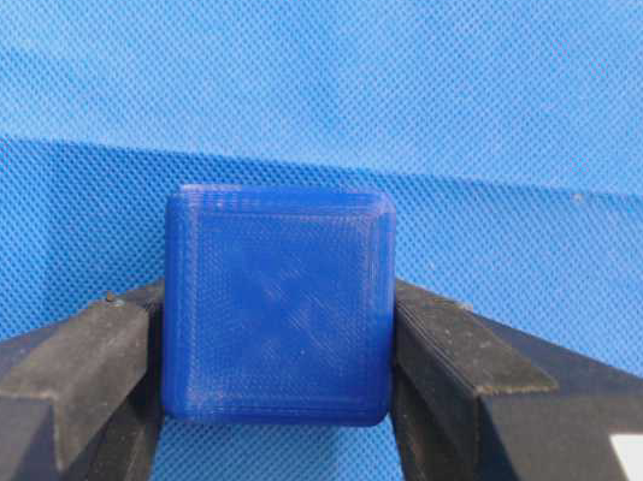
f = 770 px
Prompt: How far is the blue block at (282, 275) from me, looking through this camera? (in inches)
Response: ~5.1 in

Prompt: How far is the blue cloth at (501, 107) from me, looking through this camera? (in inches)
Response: ~6.7 in

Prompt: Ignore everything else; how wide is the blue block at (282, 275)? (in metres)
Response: ~0.039 m

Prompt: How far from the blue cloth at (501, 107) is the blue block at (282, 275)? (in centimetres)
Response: ~7.3 cm

